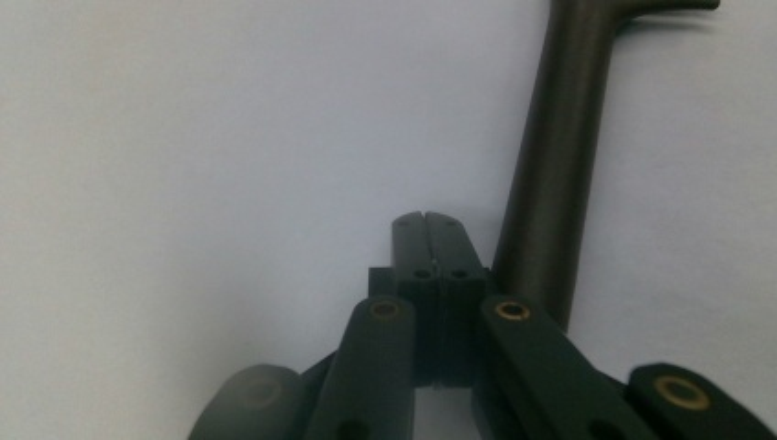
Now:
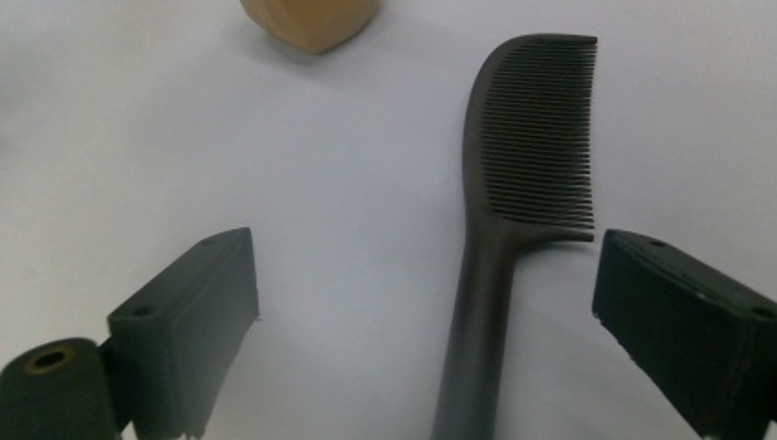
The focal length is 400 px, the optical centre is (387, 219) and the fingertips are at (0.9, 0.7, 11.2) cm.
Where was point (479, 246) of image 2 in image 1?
[572, 15]
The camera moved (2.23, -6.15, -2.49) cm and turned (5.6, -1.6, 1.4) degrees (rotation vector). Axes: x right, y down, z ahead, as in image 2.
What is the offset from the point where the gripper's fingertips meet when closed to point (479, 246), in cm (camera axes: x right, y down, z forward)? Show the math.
Same point in image 1: (572, 15)
Lens distortion: small
Corrected for the turn = (572, 15) rotated by (-5.6, 1.6, -1.4) degrees = (573, 55)
Shift in y = 55 - 246 = -191 px
Pixels from centre = 55 - 219 = -164 px
Depth = (focal length * move down - pixels from centre * move ahead) / shift = (400 * (-6.15) - (-164) * (-2.49)) / (-191) = (-2460 - 408.36) / (-191) = -2868.36 / (-191) = 15.0 cm
Right of the camera = (x - centre x) * depth / focal length = (479 - 387) * 15.0 / 400 = 3.5 cm
Down from the camera = (y - centre y) * depth / focal length = (246 - 219) * 15.0 / 400 = 1.0 cm
From the fingertips = (right, down, depth) - fingertips = (3.5, 1.0, 15.0) - (0.9, 0.7, 11.2) = (2.6, 0.3, 3.8) cm
Between the fingers? no
